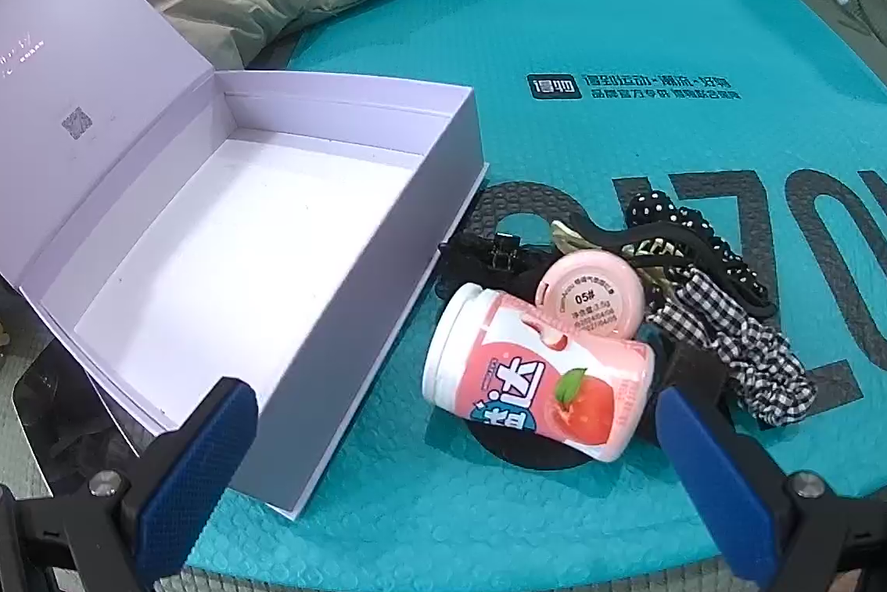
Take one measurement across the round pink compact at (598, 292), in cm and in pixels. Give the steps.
Physical size ≈ 4.8 cm
Edges: (545, 273), (645, 309)
Size in the image = sqrt((645 - 545)^2 + (309 - 273)^2) = 106 px
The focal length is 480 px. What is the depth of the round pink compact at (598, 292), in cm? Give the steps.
Depth = focal length * physical size / size in the image = 480 * 4.8 / 106 = 21.7 cm
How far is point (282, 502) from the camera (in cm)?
16.6
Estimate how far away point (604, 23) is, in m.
0.437
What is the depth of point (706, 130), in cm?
32.3
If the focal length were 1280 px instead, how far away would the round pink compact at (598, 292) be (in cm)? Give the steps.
Depth = focal length * physical size / size in the image = 1280 * 4.8 / 106 = 58.0 cm
